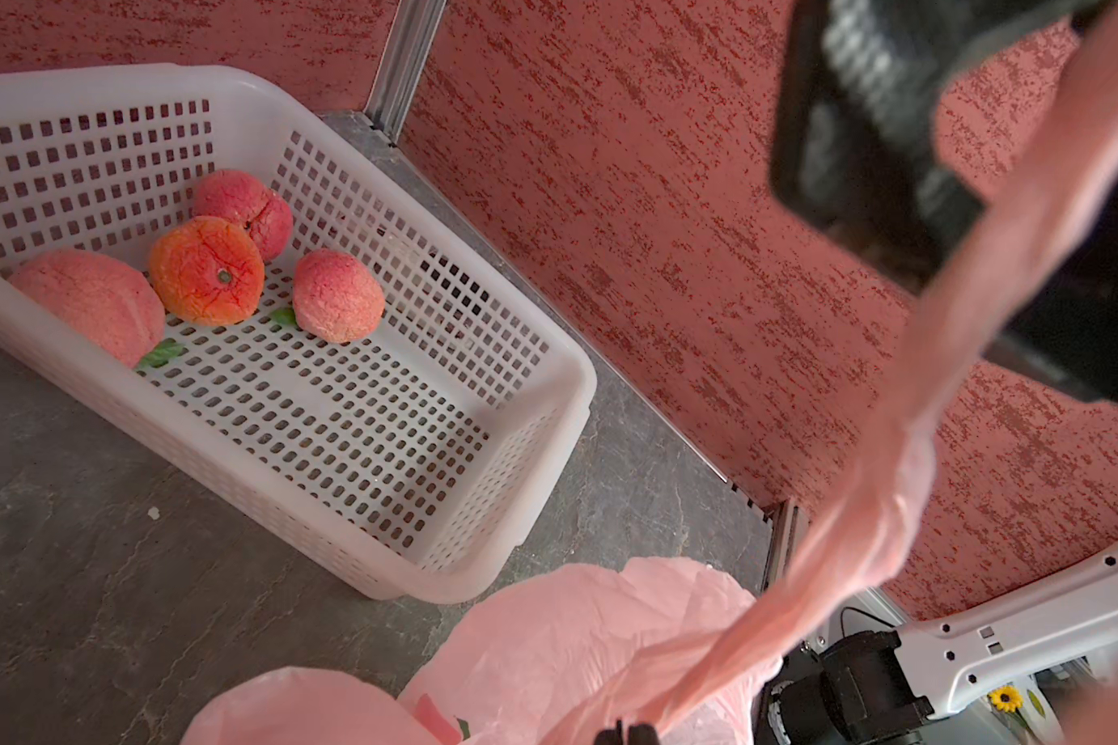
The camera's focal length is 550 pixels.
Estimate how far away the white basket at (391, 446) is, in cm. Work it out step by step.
Physical size ≈ 25.6 cm
Opposite edges: (116, 424), (323, 123)
Size in the image = √((323 − 116)² + (424 − 123)²) = 365 px
Depth = focal length × physical size / size in the image = 550 × 25.6 / 365 = 38.6 cm
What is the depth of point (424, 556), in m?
0.39
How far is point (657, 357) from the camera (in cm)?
74.7
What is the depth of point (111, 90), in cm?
32.6
